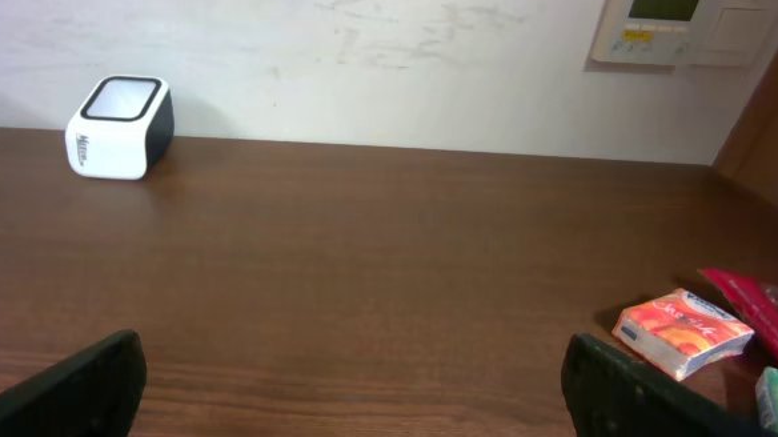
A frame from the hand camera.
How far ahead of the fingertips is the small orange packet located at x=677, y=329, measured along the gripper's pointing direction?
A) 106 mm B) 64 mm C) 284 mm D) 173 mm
D) 173 mm

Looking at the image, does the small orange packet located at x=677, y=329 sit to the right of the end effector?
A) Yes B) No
A) Yes

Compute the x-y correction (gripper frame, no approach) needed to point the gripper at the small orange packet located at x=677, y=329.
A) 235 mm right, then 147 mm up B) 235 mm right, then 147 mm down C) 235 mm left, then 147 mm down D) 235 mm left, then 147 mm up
B) 235 mm right, then 147 mm down

